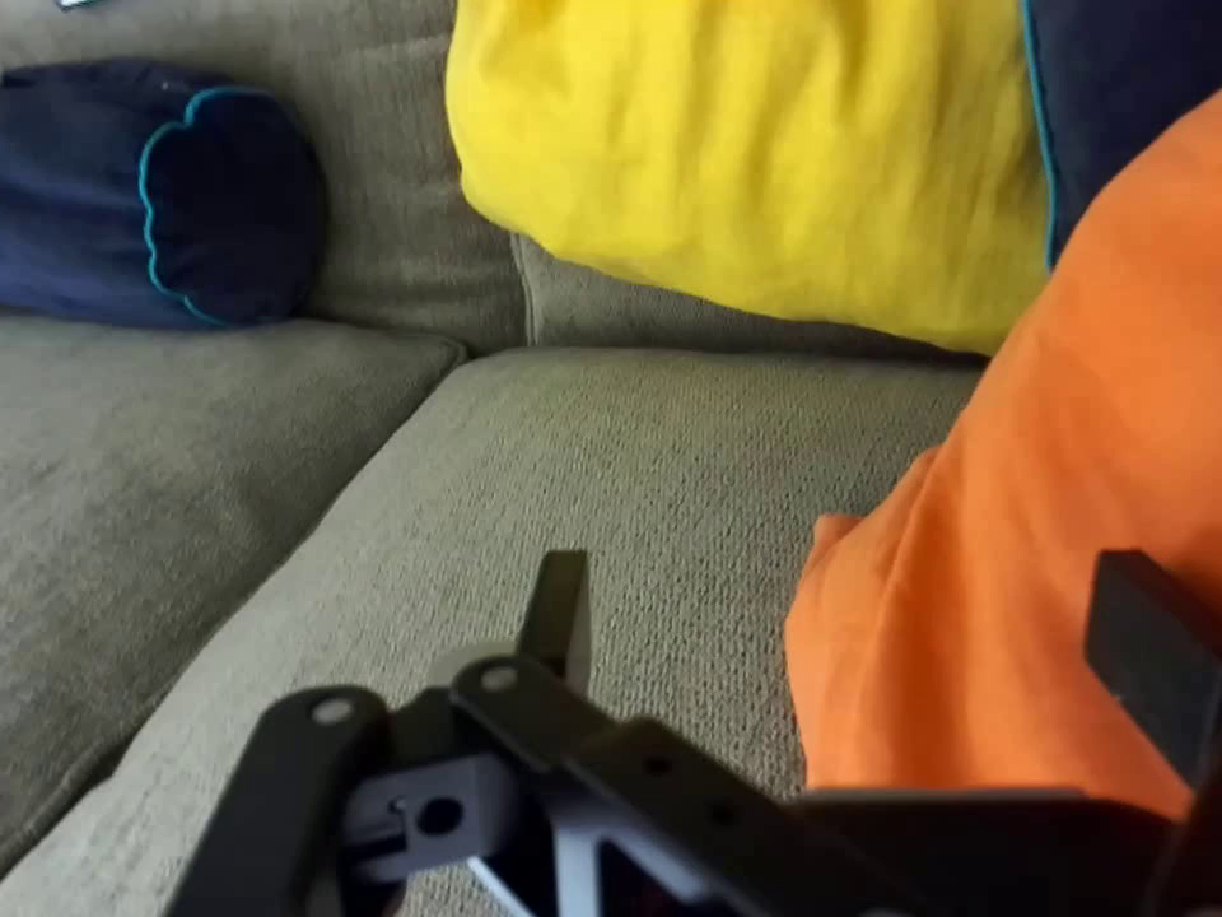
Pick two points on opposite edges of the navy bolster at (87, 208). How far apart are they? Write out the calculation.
Actual span ~ 17.9 cm
Opposite edges: (87, 63), (87, 320)
Span in pixels = 320 - 63 = 257 px
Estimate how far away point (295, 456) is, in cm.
55.7
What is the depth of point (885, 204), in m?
0.388
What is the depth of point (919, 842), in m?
0.089
